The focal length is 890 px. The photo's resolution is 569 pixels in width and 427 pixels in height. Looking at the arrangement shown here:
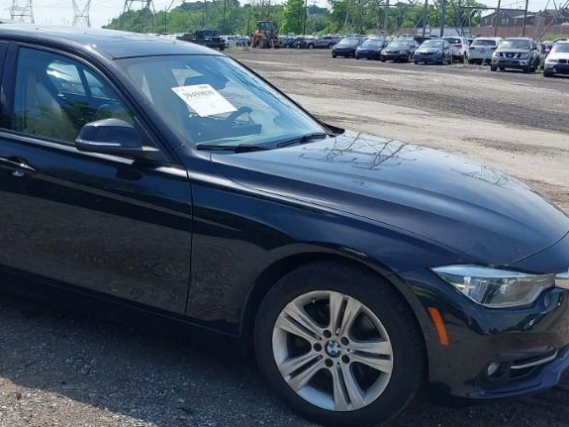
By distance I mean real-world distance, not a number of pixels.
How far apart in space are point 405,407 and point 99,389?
1431 millimetres

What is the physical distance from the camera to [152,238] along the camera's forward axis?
4278 mm

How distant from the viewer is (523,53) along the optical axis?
4476 cm

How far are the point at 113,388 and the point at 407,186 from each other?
1695 mm

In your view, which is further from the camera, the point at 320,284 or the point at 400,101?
the point at 400,101

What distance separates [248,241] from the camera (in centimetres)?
406

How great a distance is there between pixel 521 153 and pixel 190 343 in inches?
389

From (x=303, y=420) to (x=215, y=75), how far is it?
214cm

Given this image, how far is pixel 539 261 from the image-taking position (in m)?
3.99

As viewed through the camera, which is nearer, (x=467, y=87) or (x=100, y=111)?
(x=100, y=111)

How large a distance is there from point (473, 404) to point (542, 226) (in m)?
0.94

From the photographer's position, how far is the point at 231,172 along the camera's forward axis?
4.21 meters

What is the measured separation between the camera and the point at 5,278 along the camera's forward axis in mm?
4773

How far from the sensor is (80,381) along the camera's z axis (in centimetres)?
428

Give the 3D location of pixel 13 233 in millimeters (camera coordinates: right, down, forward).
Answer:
(-1451, 106, 4668)

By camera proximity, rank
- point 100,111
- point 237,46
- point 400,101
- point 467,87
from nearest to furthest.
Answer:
point 100,111 → point 400,101 → point 467,87 → point 237,46

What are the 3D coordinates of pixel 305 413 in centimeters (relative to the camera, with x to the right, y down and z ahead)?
(9, 90, 405)

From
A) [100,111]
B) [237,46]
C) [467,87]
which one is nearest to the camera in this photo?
[100,111]

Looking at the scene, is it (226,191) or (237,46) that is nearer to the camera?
(226,191)

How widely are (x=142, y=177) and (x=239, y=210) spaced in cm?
55

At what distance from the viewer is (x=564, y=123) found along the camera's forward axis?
18607 millimetres

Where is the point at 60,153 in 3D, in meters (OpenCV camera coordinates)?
(-1.15, -0.31, 4.52)

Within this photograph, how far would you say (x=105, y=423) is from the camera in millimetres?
3885
